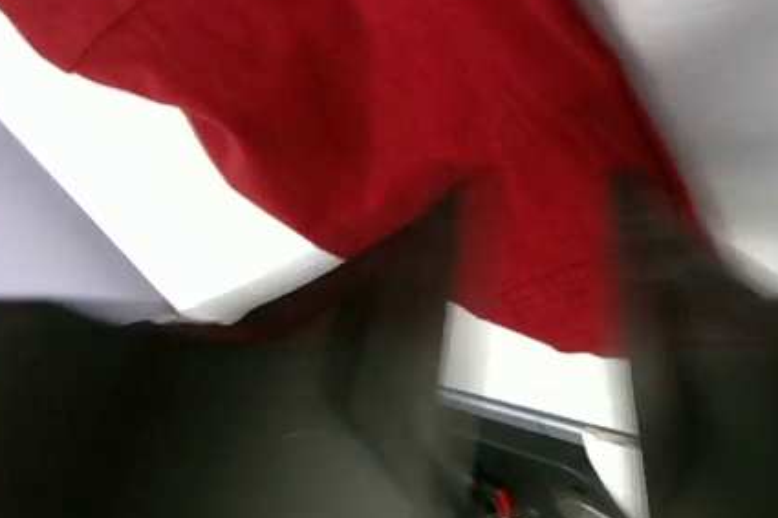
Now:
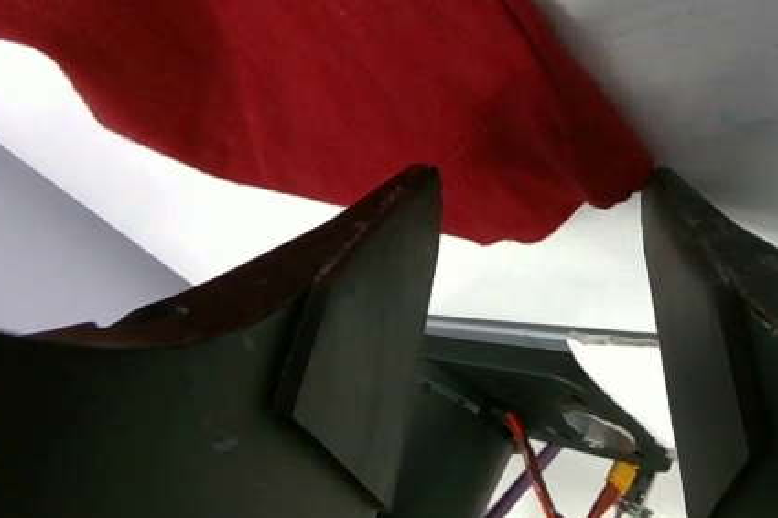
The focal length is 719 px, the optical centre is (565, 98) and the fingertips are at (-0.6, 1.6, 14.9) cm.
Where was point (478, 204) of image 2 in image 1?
[572, 319]
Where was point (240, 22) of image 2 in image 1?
[394, 130]
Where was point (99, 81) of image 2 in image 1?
[264, 160]
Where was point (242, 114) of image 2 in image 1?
[365, 201]
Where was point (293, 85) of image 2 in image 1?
[426, 188]
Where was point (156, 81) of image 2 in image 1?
[305, 164]
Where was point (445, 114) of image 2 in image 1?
[565, 243]
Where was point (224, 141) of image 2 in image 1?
[340, 220]
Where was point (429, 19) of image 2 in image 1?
[588, 173]
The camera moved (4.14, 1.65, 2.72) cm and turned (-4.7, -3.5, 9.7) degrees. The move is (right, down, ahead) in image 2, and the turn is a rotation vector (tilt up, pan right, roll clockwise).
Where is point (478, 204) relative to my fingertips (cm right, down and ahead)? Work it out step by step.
Match in image 1: (572, 319)
Lens distortion: small
Without the rotation = (572, 319) rotated by (4.7, 3.5, -9.7) degrees = (647, 249)
Parallax in x = 647 - 478 = 169 px
Pixels from centre = 647 - 565 = 82 px
Depth = (focal length * move right - pixels from centre * move ahead) / parallax = (719 * 4.14 - 82 * 2.72) / 169 = (2976.66 - 223.04) / 169 = 2753.62 / 169 = 16.3 cm
Right of the camera = (x - centre x) * depth / focal length = (478 - 565) * 16.3 / 719 = -2.0 cm
Down from the camera = (y - centre y) * depth / focal length = (204 - 98) * 16.3 / 719 = 2.4 cm
From the fingertips = (right, down, depth) - fingertips = (-2.0, 2.4, 16.3) - (-0.6, 1.6, 14.9) = (-1.4, 0.8, 1.4) cm
Between the fingers? maybe
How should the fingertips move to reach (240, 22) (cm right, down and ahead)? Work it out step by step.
Match in image 1: (394, 130)
Lens distortion: small
Without the rotation = (394, 130) rotated by (4.7, 3.5, -9.7) degrees = (443, 96)
Parallax in x = 443 - 240 = 203 px
Pixels from centre = 443 - 565 = -122 px
Depth = (focal length * move right - pixels from centre * move ahead) / parallax = (719 * 4.14 - (-122) * 2.72) / 203 = (2976.66 - (-331.84)) / 203 = 3308.5 / 203 = 16.3 cm
Right of the camera = (x - centre x) * depth / focal length = (240 - 565) * 16.3 / 719 = -7.4 cm
Down from the camera = (y - centre y) * depth / focal length = (22 - 98) * 16.3 / 719 = -1.7 cm
From the fingertips = (right, down, depth) - fingertips = (-7.4, -1.7, 16.3) - (-0.6, 1.6, 14.9) = (-6.8, -3.3, 1.4) cm
Between the fingers? no
